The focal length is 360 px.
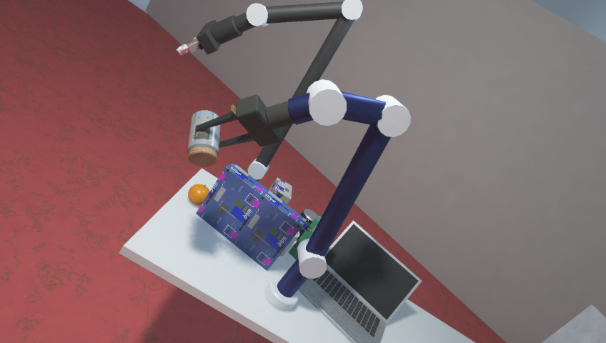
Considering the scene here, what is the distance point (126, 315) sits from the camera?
1.393 meters

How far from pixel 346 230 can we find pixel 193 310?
0.815 metres

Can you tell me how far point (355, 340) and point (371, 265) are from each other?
0.957 feet

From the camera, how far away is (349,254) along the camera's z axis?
1295 millimetres

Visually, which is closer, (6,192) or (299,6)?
(299,6)

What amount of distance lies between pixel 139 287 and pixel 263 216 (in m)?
0.836

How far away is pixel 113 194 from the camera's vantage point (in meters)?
1.882

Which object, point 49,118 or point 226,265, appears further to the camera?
point 49,118

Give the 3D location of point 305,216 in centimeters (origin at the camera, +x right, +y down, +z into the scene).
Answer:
(0.9, 16.5, 130.1)

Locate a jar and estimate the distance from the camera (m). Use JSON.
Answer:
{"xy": [204, 140], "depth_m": 0.750}

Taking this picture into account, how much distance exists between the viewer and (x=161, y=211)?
1.025 meters

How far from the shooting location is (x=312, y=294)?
1.110 metres

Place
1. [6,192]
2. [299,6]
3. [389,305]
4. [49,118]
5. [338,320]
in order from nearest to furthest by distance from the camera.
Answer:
1. [299,6]
2. [338,320]
3. [389,305]
4. [6,192]
5. [49,118]

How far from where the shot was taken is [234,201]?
1.065 metres

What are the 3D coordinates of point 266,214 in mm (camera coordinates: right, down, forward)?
(-106, 125, 1047)

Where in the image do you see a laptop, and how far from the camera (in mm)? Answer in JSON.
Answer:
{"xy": [360, 286], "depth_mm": 1263}

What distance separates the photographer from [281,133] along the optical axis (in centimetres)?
113.6

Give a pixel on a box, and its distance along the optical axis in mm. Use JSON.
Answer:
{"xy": [250, 216], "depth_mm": 1062}

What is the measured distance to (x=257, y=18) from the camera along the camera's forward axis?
3.252ft

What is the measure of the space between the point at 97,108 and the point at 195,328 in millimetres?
1729
